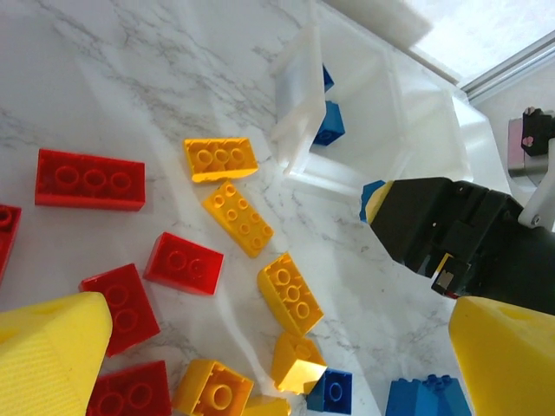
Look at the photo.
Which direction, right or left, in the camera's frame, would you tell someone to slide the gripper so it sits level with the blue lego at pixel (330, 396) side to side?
Right.
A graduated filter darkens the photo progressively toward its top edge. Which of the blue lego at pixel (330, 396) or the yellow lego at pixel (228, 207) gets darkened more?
The yellow lego.
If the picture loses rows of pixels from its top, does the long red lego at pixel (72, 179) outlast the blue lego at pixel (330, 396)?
No.
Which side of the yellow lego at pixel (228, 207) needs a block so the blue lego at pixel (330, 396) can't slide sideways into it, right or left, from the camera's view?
Right.
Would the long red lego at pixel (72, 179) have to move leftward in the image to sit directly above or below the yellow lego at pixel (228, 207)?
No.
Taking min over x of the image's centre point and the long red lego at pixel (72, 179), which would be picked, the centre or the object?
The object.
